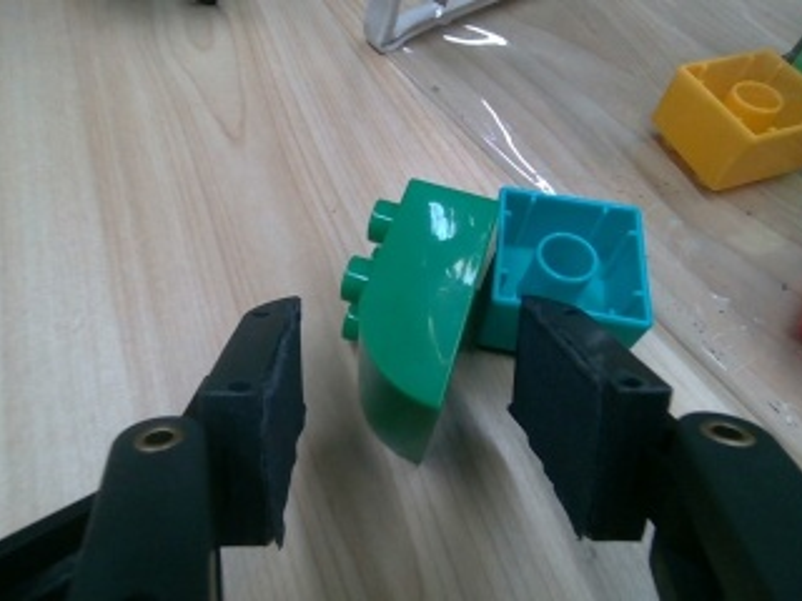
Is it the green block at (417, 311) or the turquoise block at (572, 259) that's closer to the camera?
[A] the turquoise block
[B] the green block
B
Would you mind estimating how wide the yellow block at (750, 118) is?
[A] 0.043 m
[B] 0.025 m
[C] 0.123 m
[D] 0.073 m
A
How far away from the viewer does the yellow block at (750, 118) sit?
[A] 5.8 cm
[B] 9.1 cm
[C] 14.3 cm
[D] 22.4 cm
C
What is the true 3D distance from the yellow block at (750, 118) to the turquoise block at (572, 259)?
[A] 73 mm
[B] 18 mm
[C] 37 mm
A
